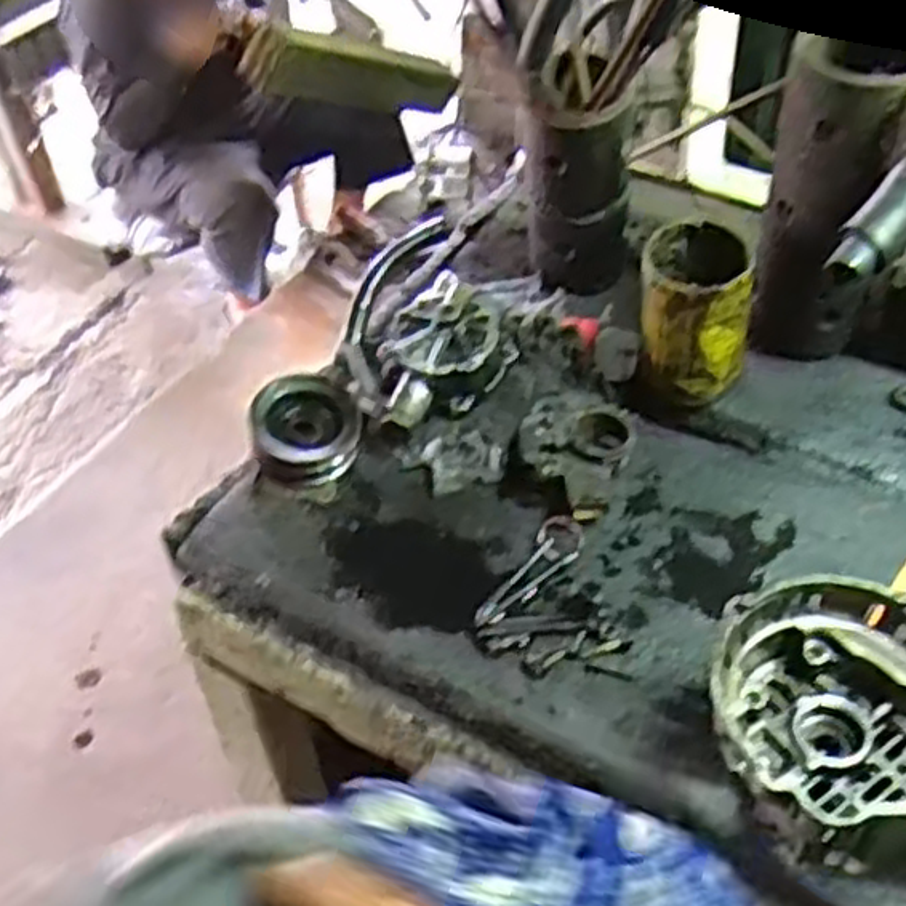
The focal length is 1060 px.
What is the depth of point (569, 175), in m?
0.771
